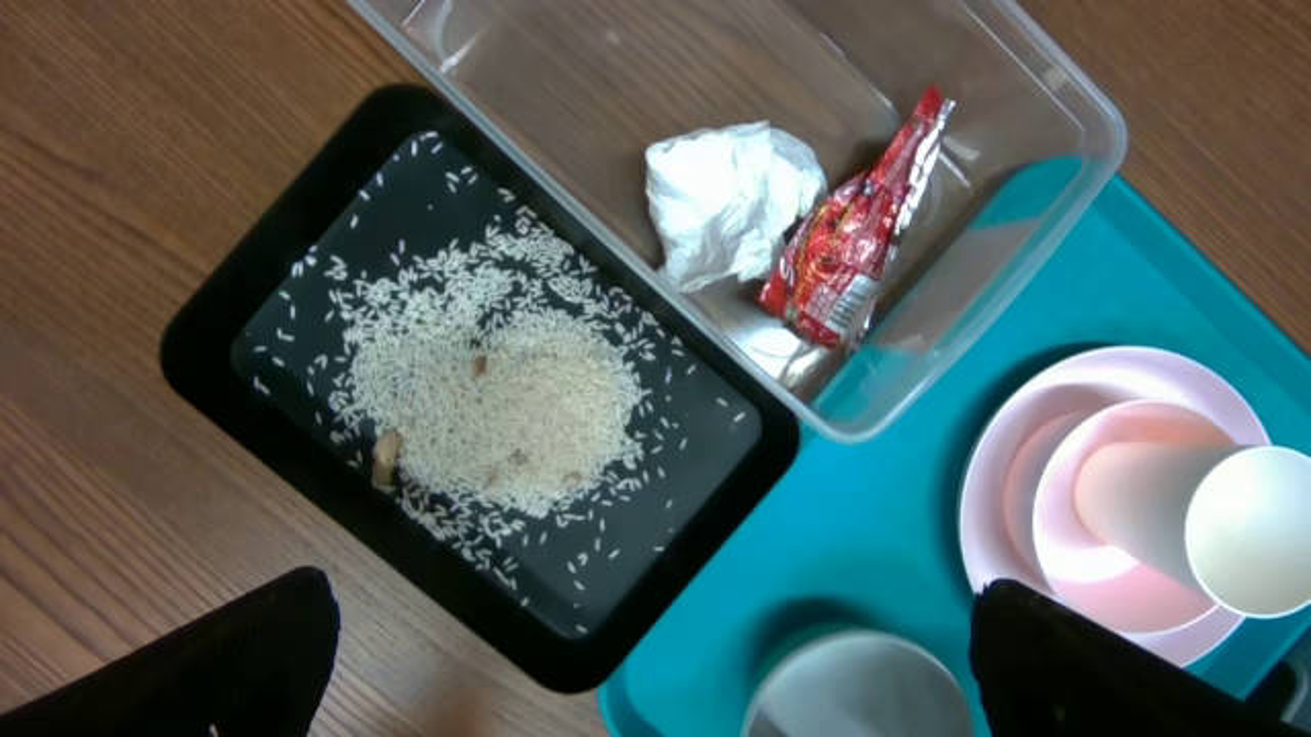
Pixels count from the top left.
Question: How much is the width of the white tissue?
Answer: 86 mm

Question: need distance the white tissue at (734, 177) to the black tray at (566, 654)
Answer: 262 mm

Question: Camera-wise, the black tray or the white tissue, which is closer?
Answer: the white tissue

